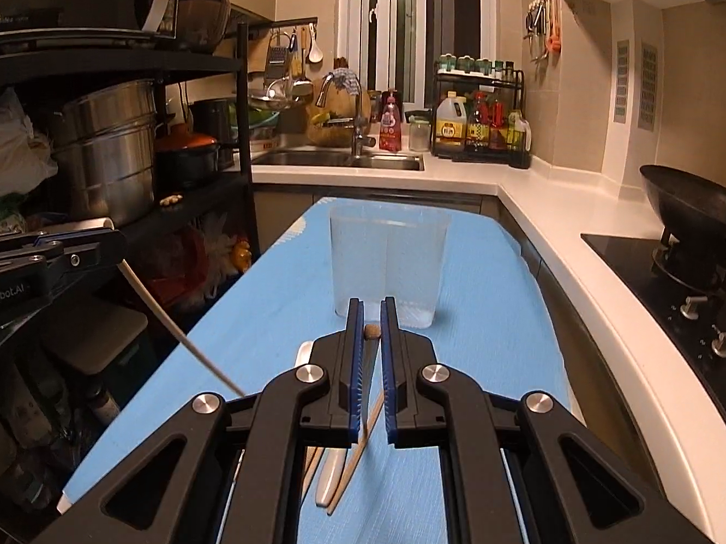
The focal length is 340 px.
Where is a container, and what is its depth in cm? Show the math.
Position in the image: (387, 248)
Endpoints: (331, 258), (441, 270)
Size in pixels = √((441 − 331)² + (270 − 258)²) = 111 px
Real size ≈ 14.6 cm
Depth = focal length × real size / size in pixels = 340 × 14.6 / 111 = 44.7 cm
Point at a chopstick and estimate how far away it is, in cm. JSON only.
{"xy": [348, 477], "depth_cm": 23.5}
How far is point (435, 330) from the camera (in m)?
0.440
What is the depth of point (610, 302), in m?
0.387
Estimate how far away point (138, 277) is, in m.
0.716
